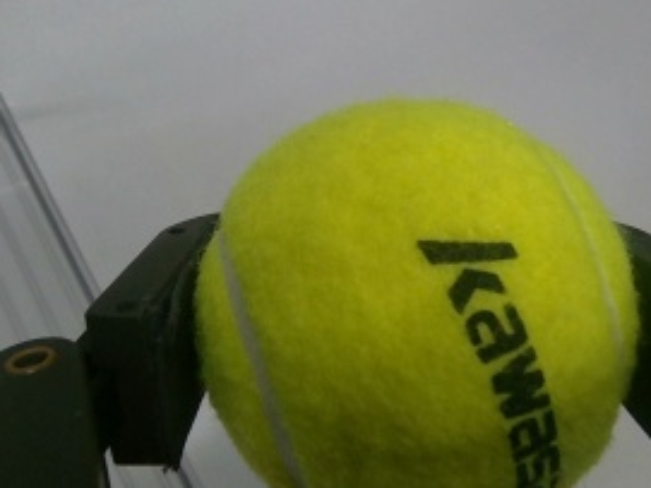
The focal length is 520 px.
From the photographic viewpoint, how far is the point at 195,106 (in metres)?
0.244

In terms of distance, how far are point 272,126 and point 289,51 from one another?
0.155 feet

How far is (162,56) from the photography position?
0.821 feet

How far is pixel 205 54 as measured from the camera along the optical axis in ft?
0.839

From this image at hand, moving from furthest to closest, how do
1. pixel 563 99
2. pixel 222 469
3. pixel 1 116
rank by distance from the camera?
pixel 563 99 → pixel 1 116 → pixel 222 469

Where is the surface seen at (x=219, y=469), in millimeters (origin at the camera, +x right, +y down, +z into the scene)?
(-38, 82, 189)

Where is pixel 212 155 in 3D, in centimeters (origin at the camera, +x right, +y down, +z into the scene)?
(-5.1, -4.0, 23.6)

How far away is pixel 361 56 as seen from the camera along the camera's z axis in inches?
10.89

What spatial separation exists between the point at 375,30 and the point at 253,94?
0.084 m

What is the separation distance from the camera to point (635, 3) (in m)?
0.347

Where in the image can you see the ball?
(416, 316)

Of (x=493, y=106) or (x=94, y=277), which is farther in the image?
(x=493, y=106)

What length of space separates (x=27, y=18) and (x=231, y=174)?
12.2cm

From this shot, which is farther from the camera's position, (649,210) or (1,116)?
(649,210)

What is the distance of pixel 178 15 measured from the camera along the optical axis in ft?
0.857

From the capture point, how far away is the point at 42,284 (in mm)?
201

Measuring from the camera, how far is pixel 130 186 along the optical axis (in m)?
0.223

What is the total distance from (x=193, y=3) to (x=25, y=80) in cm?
8.9
